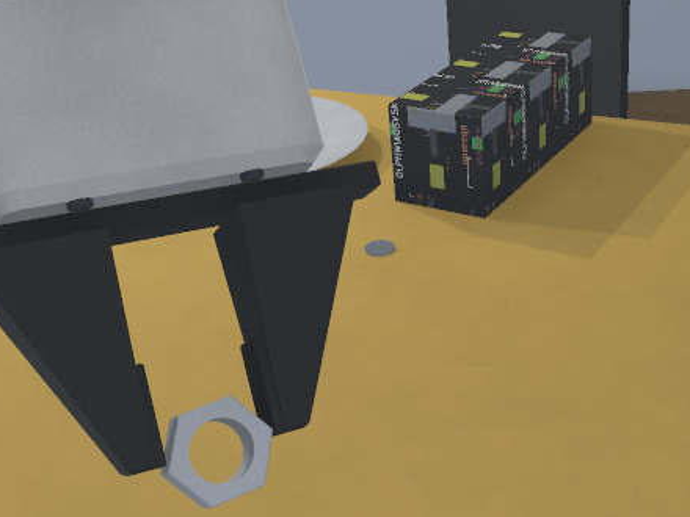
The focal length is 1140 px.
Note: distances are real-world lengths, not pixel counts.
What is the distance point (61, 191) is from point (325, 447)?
38.7 cm

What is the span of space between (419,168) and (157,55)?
23.25 inches

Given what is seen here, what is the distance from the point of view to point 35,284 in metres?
0.220

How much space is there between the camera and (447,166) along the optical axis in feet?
2.618

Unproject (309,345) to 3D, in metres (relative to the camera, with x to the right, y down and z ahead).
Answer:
(-0.007, 0.018, 0.237)

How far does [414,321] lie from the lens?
688mm

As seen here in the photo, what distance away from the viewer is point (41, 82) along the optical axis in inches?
8.73

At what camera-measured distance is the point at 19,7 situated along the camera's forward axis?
0.223 meters

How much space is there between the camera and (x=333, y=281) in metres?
0.239

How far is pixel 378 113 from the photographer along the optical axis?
100.0 centimetres

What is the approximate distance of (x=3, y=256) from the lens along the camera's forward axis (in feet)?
0.715

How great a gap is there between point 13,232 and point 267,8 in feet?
0.222

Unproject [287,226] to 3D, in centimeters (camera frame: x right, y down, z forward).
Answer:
(-1.2, -0.7, 23.6)
